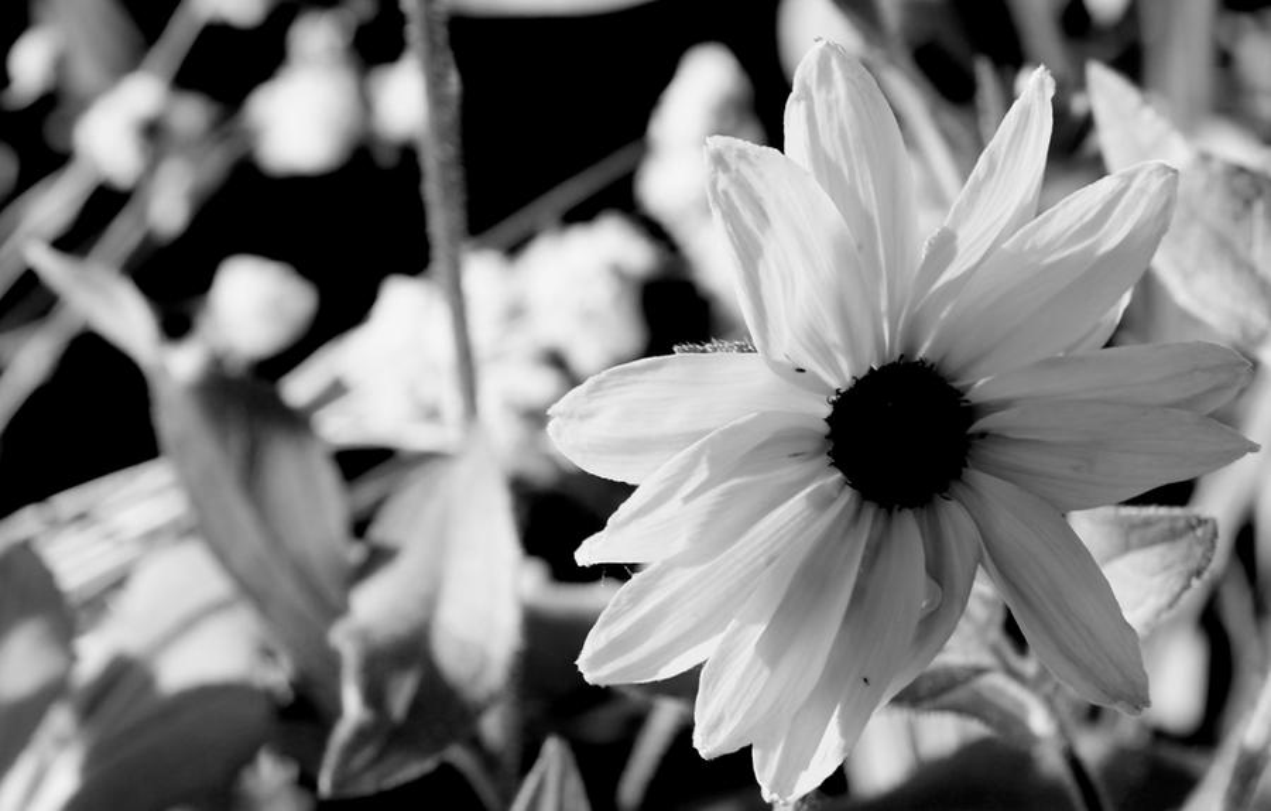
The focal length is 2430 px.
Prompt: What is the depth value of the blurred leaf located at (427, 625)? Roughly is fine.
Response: About 36 centimeters from the camera.

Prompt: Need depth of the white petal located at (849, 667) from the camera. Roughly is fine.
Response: Around 26 centimeters.

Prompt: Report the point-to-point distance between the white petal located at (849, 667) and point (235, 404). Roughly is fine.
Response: Estimated: 15 centimeters.

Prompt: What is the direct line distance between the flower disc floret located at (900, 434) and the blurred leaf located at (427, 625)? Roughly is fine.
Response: About 12 centimeters.

